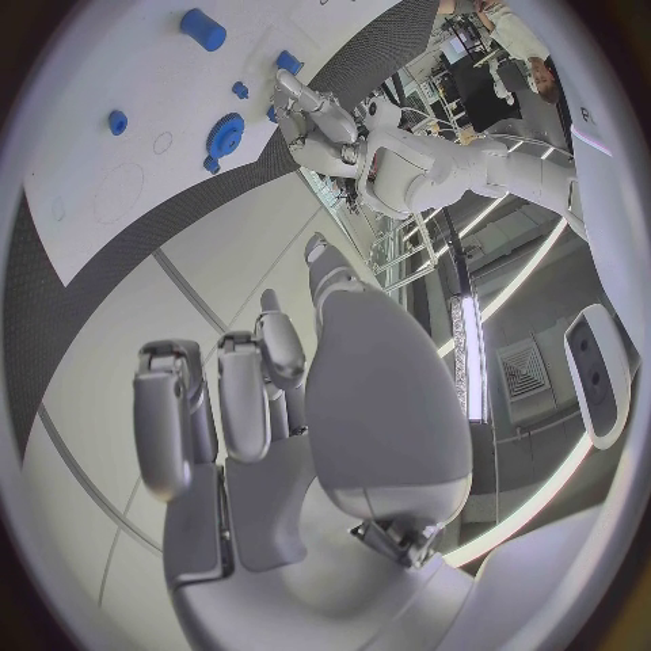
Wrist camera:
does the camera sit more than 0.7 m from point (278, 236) yes
